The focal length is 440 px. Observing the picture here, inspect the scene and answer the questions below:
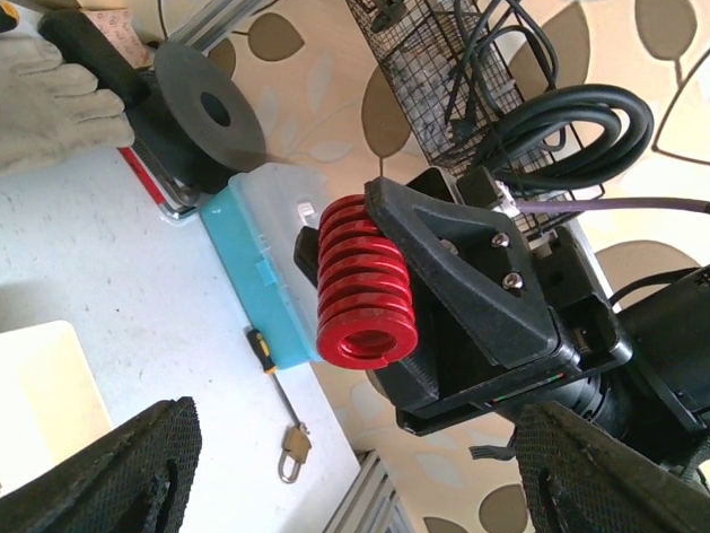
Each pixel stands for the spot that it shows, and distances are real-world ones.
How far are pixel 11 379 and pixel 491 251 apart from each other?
1.202ft

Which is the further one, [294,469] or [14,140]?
[294,469]

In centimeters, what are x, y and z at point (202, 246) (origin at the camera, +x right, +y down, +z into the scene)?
(-19.8, -2.6, 57.5)

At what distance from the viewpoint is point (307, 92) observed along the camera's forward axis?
666 mm

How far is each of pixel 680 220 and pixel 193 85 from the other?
63.5 cm

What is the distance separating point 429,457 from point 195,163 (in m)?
0.552

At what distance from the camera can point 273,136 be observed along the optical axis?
0.702m

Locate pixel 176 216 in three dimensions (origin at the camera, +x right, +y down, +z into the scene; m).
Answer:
(-0.222, -0.062, 0.550)

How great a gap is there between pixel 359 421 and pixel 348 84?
0.525 m

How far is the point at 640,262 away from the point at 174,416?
597 mm

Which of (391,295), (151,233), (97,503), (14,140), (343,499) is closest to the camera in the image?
(97,503)

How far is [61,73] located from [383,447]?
25.98 inches

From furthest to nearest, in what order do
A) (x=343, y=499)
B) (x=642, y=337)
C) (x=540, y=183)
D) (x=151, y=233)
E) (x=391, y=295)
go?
1. (x=343, y=499)
2. (x=151, y=233)
3. (x=540, y=183)
4. (x=642, y=337)
5. (x=391, y=295)

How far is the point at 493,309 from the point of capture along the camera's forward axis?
0.443 ft

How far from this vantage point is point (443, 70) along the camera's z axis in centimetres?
46.4

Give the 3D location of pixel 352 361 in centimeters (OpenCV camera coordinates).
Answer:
(-0.1, 2.8, 13.1)

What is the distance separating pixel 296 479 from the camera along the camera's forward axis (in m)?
0.537

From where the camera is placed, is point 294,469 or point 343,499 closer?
point 294,469

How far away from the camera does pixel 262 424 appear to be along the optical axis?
53.2cm

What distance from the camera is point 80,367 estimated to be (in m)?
0.313

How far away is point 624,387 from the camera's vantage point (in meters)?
0.202

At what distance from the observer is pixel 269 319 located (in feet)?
1.885
